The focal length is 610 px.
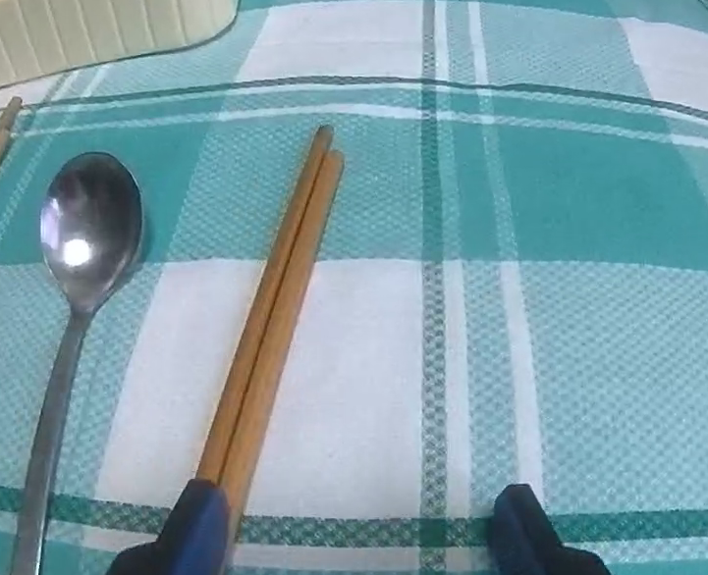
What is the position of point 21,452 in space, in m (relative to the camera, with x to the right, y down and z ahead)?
(-0.085, 0.041, 0.133)

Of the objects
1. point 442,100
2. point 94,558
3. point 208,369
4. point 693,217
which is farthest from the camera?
point 442,100

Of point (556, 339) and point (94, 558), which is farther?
point (556, 339)

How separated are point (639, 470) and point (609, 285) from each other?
0.06 m

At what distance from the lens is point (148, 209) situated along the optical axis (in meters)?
0.19

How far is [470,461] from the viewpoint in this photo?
13.0 centimetres

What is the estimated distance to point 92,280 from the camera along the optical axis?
0.16m

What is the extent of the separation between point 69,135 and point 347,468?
0.17 metres

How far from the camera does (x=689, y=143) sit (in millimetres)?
204

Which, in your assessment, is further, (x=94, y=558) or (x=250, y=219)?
(x=250, y=219)

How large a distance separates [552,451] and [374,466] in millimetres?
41

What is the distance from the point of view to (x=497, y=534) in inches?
4.41

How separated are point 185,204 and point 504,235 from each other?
0.326ft

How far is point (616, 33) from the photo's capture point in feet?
0.85

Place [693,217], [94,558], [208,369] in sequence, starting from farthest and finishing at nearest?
[693,217] → [208,369] → [94,558]

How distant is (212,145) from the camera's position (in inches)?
8.10

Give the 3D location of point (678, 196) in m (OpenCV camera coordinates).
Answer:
(0.111, -0.033, 0.184)

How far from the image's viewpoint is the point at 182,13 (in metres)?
0.24

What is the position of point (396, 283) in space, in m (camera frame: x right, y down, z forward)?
(0.011, -0.001, 0.163)

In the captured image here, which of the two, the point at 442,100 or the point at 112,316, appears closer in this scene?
the point at 112,316

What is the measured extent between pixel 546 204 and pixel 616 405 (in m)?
0.07

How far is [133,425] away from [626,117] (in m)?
0.20

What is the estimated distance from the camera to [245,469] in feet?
0.42
